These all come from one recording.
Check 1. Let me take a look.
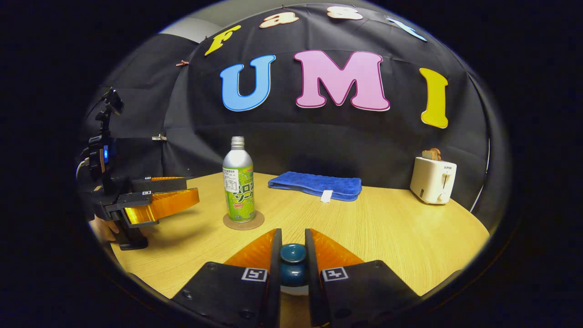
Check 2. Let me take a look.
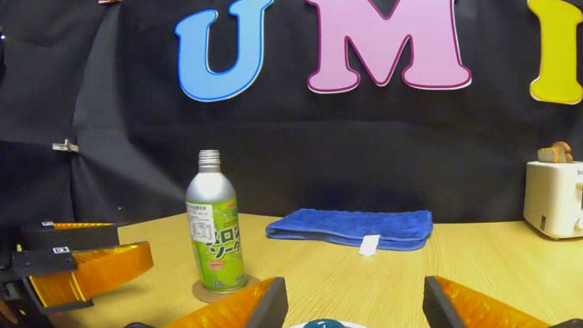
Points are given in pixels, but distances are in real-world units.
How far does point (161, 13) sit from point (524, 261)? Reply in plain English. The actual distance between point (524, 261) and point (161, 13) is close to 1.220 metres.
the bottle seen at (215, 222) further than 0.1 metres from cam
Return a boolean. True
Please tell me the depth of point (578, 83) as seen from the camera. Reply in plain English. Measured from the camera, point (578, 83) is 0.355 metres away.
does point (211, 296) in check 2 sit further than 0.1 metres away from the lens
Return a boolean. True
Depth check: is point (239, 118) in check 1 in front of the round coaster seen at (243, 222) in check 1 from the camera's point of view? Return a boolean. False
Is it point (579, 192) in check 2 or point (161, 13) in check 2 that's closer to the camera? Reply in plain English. In the depth comparison of point (579, 192) in check 2 and point (161, 13) in check 2, the closer one is point (579, 192) in check 2.
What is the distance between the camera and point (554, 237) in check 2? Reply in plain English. The scene depth at point (554, 237) in check 2 is 0.330 metres.
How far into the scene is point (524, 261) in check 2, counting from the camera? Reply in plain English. The estimated depth of point (524, 261) in check 2 from the camera is 0.299 metres.
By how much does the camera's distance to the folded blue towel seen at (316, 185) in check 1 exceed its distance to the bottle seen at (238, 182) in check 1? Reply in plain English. The folded blue towel seen at (316, 185) in check 1 sits deeper in the scene than the bottle seen at (238, 182) in check 1, by 0.301 metres.
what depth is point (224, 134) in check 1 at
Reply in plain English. The z-distance from the camera to point (224, 134) in check 1 is 0.736 metres.
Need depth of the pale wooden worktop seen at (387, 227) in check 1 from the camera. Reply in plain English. In camera coordinates, the pale wooden worktop seen at (387, 227) in check 1 has a depth of 0.262 metres.
